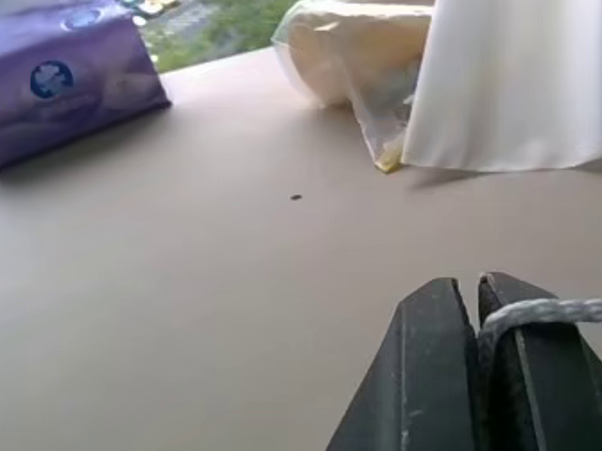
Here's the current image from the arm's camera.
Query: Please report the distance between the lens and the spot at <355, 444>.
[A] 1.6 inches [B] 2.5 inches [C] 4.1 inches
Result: [B] 2.5 inches
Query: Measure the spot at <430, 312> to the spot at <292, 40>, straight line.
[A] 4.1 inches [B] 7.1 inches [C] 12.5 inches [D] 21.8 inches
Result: [C] 12.5 inches
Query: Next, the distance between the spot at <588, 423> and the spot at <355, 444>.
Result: 0.8 inches
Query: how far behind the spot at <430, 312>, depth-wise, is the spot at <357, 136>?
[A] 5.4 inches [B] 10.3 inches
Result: [B] 10.3 inches
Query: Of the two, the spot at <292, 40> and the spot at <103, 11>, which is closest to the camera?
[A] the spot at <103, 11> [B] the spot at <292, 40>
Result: [B] the spot at <292, 40>
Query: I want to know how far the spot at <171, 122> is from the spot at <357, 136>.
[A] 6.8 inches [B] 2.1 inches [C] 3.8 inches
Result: [A] 6.8 inches
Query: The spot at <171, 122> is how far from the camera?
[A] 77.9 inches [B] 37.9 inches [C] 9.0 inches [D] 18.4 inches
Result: [D] 18.4 inches
